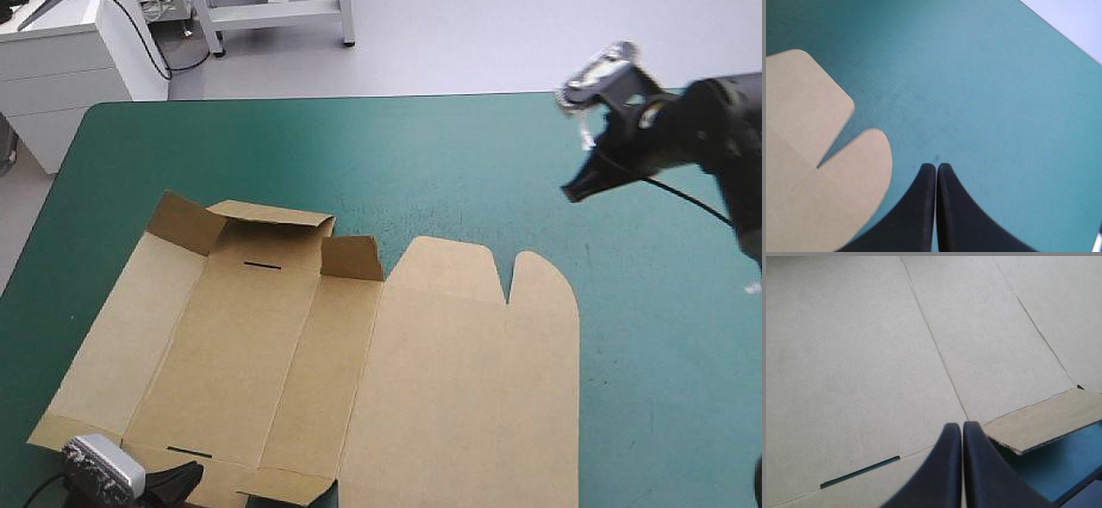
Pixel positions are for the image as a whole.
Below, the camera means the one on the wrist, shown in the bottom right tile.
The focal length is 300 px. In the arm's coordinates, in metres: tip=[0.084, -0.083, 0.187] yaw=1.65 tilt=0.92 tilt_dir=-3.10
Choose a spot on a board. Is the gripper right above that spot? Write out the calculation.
Board: pixel (857, 356)
Where the gripper would land: (957, 496)
Error right in the picture ≈ -0.091 m
Error up in the picture ≈ 0.123 m
Picture right, in the arm's axes = (cos(yaw), sin(yaw)) = (cos(1.65), sin(1.65)) = (-0.079, 0.997)
Picture up, in the arm's axes = (-sin(yaw), cos(yaw)) = (-0.997, -0.079)
Move = error right · picture right + error up · picture up = -0.091 · (-0.079, 0.997) + 0.123 · (-0.997, -0.079) = (-0.115, -0.100) m
New position = tip + move = (0.084, -0.083) + (-0.115, -0.100) = (-0.031, -0.183) m
Length of the move = √((-0.115)² + (-0.100)²) = 0.152 m
Lined up (within 0.02 m)? 0.152 ≥ 0.02, so no
